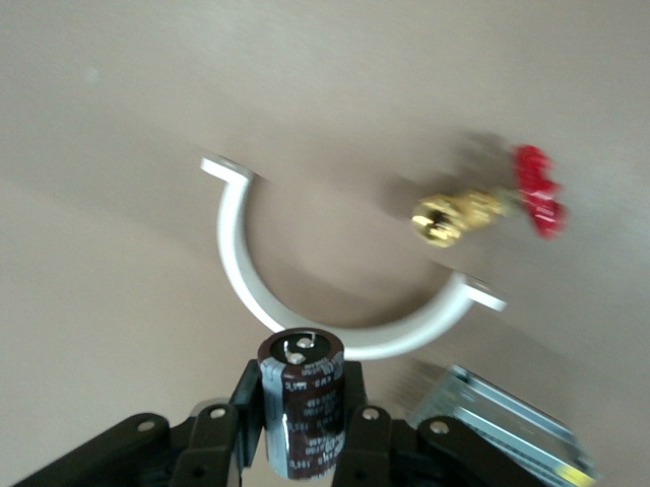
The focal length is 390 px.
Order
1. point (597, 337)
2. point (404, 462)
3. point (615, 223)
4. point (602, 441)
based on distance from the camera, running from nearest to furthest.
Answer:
point (404, 462) < point (615, 223) < point (597, 337) < point (602, 441)

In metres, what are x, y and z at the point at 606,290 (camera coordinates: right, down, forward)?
(0.180, 0.028, 0.252)

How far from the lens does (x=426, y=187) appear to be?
244 millimetres

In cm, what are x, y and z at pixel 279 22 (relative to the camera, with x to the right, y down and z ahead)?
(-2.8, -12.9, 22.3)

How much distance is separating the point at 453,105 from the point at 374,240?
0.095 meters

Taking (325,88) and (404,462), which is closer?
(404,462)

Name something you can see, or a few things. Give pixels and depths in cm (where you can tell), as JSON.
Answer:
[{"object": "capacitor", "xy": [303, 406], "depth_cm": 13.2}, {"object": "white half-ring clamp", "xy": [305, 316]}]

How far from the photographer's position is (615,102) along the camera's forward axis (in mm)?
217

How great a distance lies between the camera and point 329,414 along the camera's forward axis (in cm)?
13.6

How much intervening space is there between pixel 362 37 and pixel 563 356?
24.7 cm

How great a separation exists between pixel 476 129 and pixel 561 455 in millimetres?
219

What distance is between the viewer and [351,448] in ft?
0.314

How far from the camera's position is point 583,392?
0.277m

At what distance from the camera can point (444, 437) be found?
10.4 cm

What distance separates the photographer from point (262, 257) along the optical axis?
10.68 inches

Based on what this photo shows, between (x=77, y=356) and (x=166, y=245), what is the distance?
0.443 feet

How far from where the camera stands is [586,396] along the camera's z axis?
27.8cm

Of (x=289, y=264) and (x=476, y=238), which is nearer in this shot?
(x=476, y=238)
